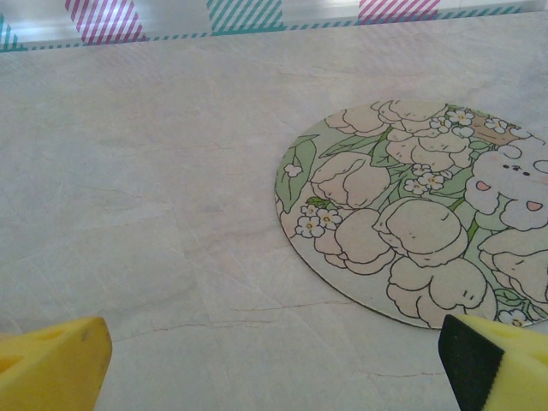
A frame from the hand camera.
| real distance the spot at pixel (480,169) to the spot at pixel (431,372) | 0.132 metres. |
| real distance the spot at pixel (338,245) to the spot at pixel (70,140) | 0.239 metres. |
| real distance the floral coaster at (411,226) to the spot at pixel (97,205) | 0.200 metres. |
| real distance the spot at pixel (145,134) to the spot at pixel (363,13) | 0.286 metres. |
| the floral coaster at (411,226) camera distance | 0.188 metres. |
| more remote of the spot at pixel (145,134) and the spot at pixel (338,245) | The spot at pixel (145,134). |
